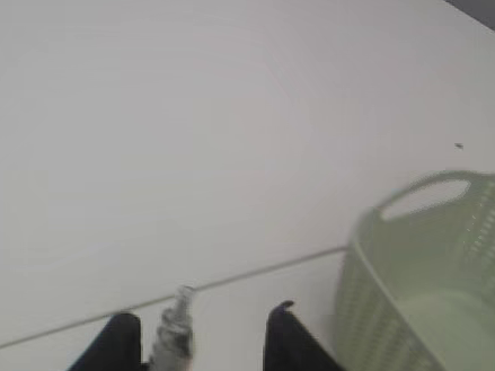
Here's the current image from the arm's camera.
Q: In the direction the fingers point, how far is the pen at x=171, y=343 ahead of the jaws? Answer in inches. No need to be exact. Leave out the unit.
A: 2
